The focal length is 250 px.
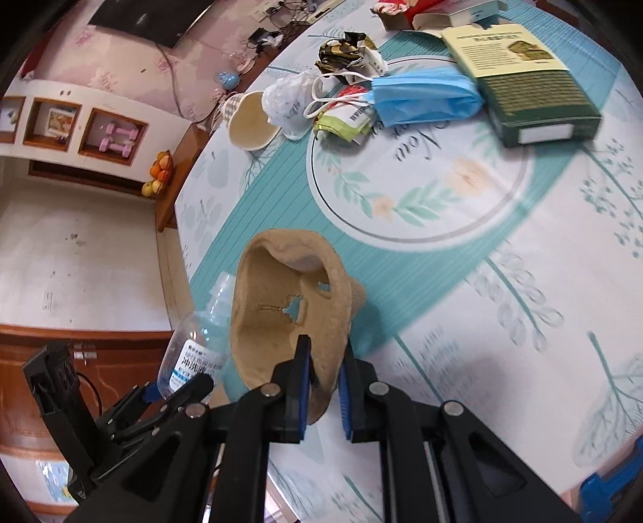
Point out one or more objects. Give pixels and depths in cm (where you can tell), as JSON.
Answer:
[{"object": "brown paper-pulp cup carrier", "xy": [281, 314], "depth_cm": 16.8}, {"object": "table", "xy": [462, 282], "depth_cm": 13.7}, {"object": "blue face mask", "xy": [422, 97], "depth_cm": 12.9}, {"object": "green box", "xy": [527, 85]}, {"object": "white crumpled bag", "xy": [287, 101], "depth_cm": 18.9}]

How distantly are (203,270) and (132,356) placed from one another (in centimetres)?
188.7

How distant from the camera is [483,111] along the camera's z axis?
0.125m

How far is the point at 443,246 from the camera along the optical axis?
0.145 meters

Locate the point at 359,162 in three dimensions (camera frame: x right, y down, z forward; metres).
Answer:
(0.031, -0.095, 0.187)

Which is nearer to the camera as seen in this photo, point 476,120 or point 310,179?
point 476,120

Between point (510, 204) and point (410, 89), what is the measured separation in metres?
0.104

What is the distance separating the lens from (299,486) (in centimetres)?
19.4

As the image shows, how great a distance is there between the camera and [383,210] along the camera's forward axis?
0.566 ft

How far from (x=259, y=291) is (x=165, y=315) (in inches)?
86.28

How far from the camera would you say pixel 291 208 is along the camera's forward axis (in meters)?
0.227

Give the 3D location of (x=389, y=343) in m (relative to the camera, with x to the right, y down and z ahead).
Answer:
(0.046, 0.046, 0.162)

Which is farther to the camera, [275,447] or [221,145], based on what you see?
[221,145]

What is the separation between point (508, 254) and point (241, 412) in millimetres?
160

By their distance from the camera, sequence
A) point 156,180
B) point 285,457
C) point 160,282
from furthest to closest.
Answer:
point 160,282
point 156,180
point 285,457

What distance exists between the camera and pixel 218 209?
1.017 feet

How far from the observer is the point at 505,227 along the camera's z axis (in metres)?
0.121

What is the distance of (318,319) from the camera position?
6.02 inches
